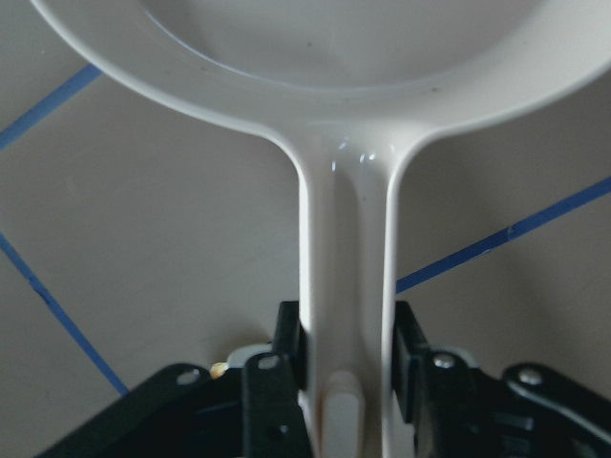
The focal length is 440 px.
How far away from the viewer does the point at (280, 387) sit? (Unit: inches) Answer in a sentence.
The camera is 3.8 inches from the point at (280, 387).
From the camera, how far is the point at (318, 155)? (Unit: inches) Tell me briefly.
Approximately 5.4 inches.
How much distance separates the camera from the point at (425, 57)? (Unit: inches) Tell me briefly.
Estimated at 6.8 inches.
